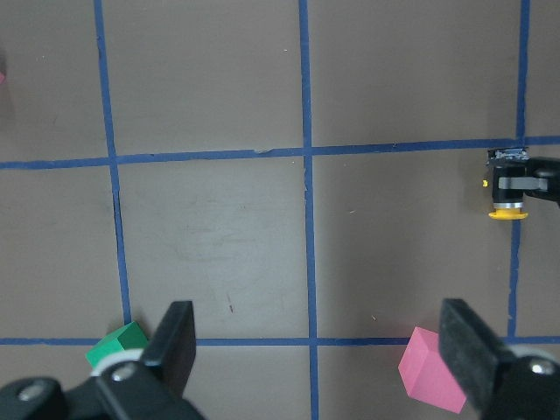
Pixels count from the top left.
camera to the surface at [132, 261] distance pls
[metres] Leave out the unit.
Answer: 0.517
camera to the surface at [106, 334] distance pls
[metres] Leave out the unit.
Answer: 0.535
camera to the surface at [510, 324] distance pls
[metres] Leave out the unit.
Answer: 0.491
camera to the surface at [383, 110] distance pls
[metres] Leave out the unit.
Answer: 0.465
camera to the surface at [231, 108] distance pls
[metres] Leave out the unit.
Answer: 0.478
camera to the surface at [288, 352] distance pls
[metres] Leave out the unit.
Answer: 0.519
